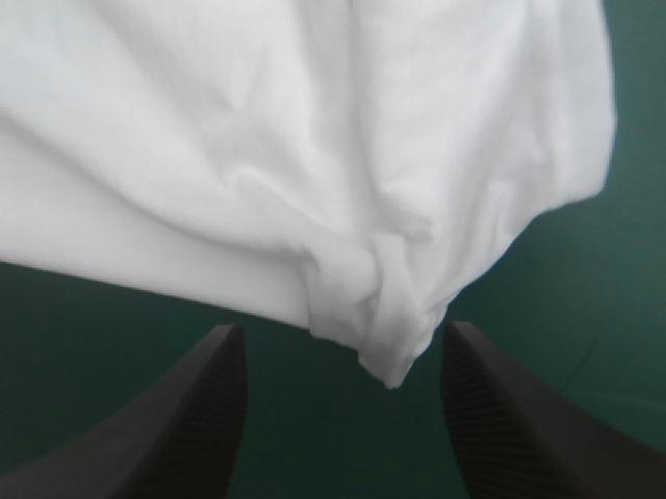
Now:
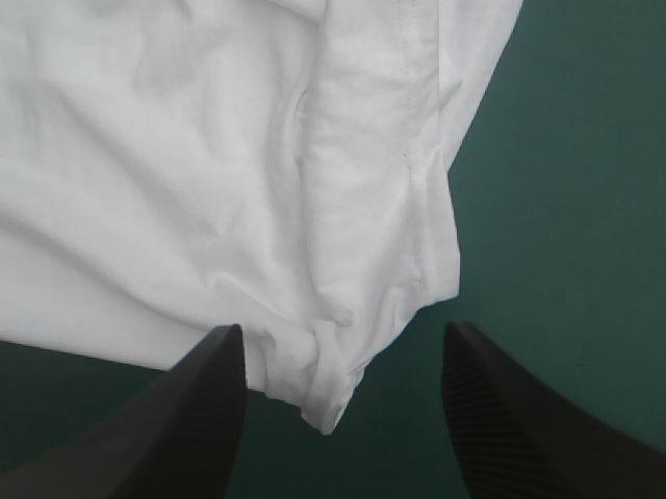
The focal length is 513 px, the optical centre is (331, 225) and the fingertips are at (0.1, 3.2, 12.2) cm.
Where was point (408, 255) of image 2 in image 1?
[523, 127]
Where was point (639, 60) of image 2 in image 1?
out of view
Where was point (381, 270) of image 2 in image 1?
[477, 155]
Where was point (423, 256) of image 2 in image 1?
[550, 125]
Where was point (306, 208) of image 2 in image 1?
[360, 57]
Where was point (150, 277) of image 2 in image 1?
[149, 174]
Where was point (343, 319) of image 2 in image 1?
[418, 232]
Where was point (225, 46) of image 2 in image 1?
out of view
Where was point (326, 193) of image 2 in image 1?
[391, 26]
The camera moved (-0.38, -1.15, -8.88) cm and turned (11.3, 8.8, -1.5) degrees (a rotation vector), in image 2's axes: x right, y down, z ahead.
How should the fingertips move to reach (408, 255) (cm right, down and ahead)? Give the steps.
Same point in image 1: (523, 127)
Lens distortion: small
Without the rotation = (523, 127) rotated by (-11.3, -8.8, 1.5) degrees = (436, 235)
Parallax in x = 436 − 408 = 28 px
Pixels from centre = 436 − 331 = 105 px
Depth = (focal length × move right − pixels from centre × move ahead) ÷ parallax = (513 × (-0.38) − 105 × (-8.88)) ÷ 28 = (-194.94 − (-932.4)) ÷ 28 = 737.46 ÷ 28 = 26.3 cm
Right of the camera = (x − centre x) × depth ÷ focal length = (408 − 331) × 26.3 ÷ 513 = 3.9 cm
Down from the camera = (y − centre y) × depth ÷ focal length = (255 − 225) × 26.3 ÷ 513 = 1.5 cm
From the fingertips = (right, down, depth) − fingertips = (3.9, 1.5, 26.3) − (0.1, 3.2, 12.2) = (3.8, -1.7, 14.1) cm
Between the fingers? no
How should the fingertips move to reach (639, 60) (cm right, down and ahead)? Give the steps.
Same point in image 1: out of view, so can't triangulate
Depth by eye ≈ 26.4 cm
Right of the camera ≈ 15.6 cm
Down from the camera ≈ -8.4 cm
From the fingertips = (right, down, depth) − fingertips = (15.6, -8.4, 26.4) − (0.1, 3.2, 12.2) = (15.5, -11.6, 14.2) cm
Between the fingers? no
